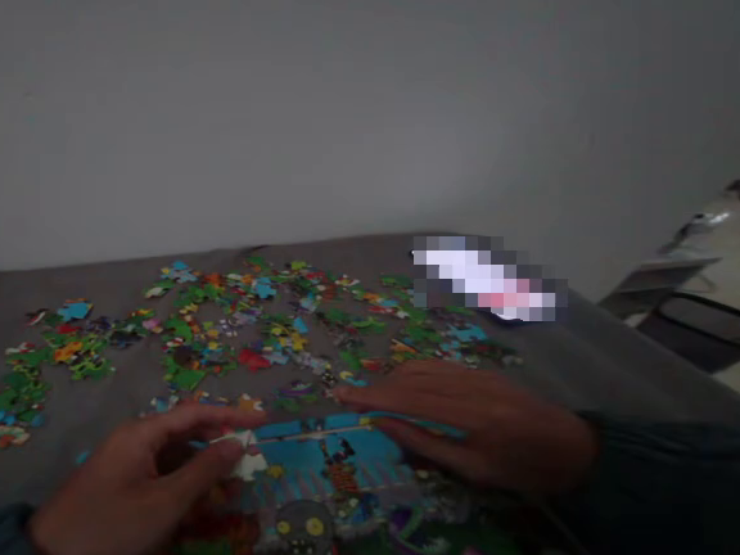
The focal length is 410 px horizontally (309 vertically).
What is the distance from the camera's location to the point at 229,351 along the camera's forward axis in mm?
354

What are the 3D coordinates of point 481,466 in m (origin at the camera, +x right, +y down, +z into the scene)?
(0.055, 0.136, 0.260)

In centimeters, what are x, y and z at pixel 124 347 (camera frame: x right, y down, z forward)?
(-20.9, 8.4, 31.9)

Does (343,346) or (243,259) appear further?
(243,259)

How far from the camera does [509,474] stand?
10.06 inches

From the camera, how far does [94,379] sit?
11.30 inches

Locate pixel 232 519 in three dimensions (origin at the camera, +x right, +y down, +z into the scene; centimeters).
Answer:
(-8.0, 19.5, 24.1)

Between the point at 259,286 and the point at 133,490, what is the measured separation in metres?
0.300

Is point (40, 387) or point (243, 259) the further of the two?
point (243, 259)

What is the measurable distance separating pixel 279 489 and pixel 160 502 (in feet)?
0.368

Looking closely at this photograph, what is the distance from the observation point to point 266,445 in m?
0.289

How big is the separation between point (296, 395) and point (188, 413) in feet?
0.436

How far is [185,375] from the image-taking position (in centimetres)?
31.9

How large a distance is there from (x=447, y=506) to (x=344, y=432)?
7.8cm

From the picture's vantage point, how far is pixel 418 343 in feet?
1.400

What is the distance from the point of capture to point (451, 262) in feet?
1.806

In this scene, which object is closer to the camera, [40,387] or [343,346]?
[40,387]

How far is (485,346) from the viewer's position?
0.444 m

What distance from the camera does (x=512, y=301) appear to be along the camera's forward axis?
21.04 inches

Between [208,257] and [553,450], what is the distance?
0.375 m

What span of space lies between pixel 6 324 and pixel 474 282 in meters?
0.507
